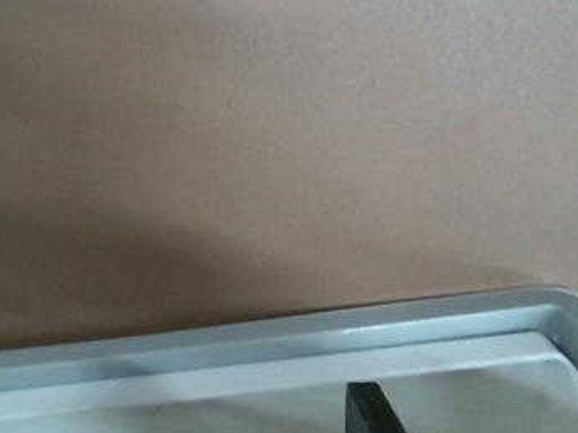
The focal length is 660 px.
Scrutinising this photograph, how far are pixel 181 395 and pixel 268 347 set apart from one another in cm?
2.8

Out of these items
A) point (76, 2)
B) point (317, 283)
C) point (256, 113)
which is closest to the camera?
point (76, 2)

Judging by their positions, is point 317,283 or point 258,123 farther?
point 317,283

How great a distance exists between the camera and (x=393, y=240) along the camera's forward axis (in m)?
0.202

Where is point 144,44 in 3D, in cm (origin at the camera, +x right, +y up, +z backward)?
(-3.8, 4.5, -16.6)

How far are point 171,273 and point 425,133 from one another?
3.32 inches

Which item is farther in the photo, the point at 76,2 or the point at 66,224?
the point at 66,224

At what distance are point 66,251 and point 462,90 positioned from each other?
12.2cm

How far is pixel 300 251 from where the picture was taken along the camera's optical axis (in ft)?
0.653

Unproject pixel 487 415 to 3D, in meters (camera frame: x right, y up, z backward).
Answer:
(0.054, -0.055, -0.197)

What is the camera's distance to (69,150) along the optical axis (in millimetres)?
175

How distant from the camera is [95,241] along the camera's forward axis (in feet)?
0.618

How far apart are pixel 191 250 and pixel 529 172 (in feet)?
0.330

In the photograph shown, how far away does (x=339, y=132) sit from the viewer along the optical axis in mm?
184

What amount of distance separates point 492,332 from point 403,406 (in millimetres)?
35

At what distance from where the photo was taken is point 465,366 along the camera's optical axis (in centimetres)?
19.1

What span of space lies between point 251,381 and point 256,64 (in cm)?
8.8

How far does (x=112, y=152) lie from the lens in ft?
0.582

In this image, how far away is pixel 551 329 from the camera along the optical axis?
20.2cm

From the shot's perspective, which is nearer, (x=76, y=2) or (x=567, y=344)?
(x=76, y=2)

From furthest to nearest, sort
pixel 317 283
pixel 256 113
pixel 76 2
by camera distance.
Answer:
pixel 317 283 → pixel 256 113 → pixel 76 2

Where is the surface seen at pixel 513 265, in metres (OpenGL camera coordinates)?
(0.067, -0.014, -0.211)

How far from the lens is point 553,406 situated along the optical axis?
19.5 centimetres
